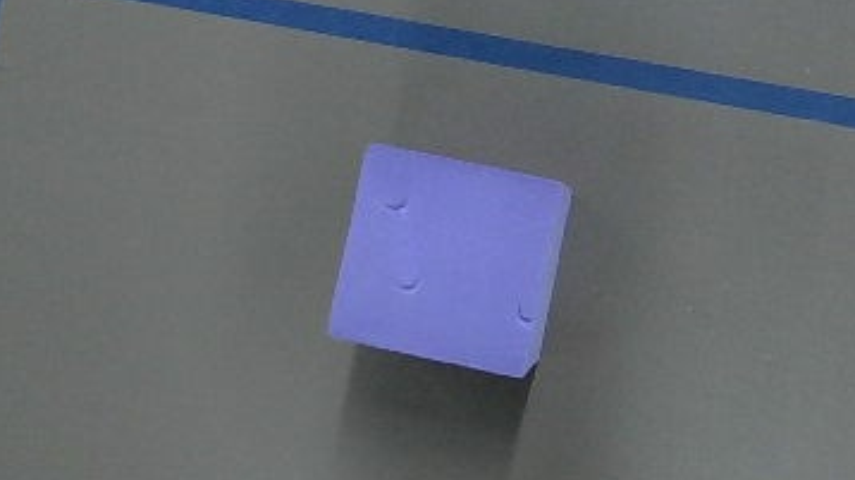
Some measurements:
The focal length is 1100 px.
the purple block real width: 0.06 meters
